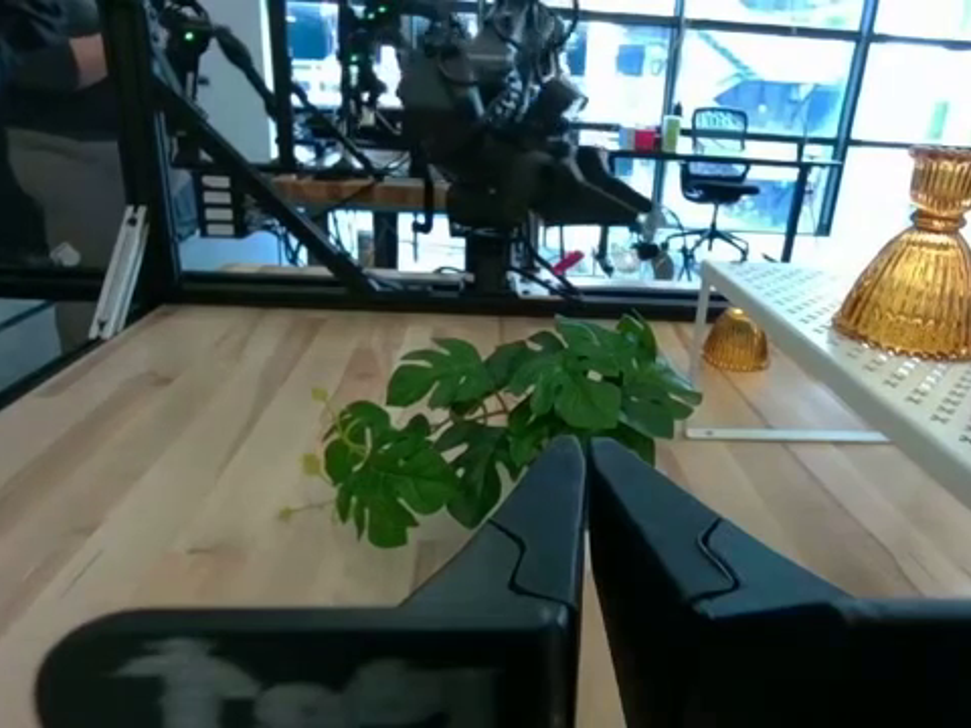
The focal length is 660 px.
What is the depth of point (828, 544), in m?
0.392
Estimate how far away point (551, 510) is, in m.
0.077
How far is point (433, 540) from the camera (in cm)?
37.2
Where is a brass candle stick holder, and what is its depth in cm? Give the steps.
Location: (909, 310)
Endpoints: (906, 352), (929, 147)
Span in the image = sqrt((929 - 906)^2 + (352 - 147)^2) = 206 px
Physical span: about 9.6 cm
Distance from the camera = focal length * physical span / span in the image = 660 * 9.6 / 206 = 30.8 cm
